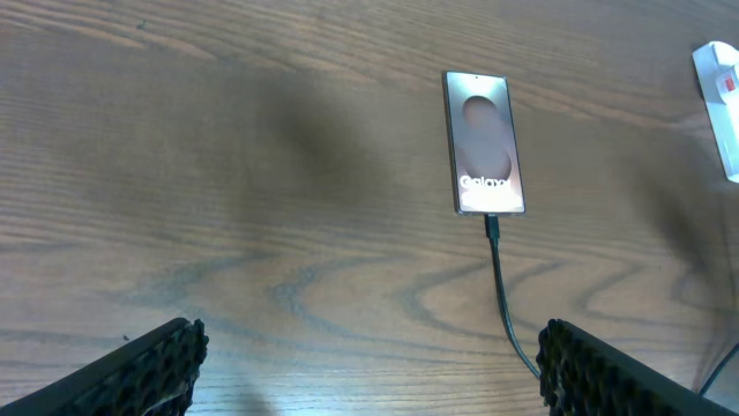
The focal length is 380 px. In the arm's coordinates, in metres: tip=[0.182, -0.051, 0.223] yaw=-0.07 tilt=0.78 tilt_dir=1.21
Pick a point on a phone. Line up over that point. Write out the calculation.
Phone: at (483, 151)
Going straight down, the gripper lands at: (293, 325)
Offset right in the image ≈ 0.188 m
Offset up in the image ≈ 0.181 m
Image right, in the arm's axes = (cos(yaw), sin(yaw)) = (cos(-0.07), sin(-0.07)) = (0.998, -0.070)
Image up, in the arm's axes = (-sin(yaw), cos(yaw)) = (0.070, 0.998)
Move = offset right × image right + offset up × image up = 0.188 × (0.998, -0.070) + 0.181 × (0.070, 0.998) = (0.200, 0.167) m
Goal = tip + move = (0.182, -0.051) + (0.200, 0.167) = (0.382, 0.116) m
Distance to move = √(0.200² + 0.167²) = 0.261 m
Already lined up (within 0.02 m)? 0.261 ≥ 0.02, so no
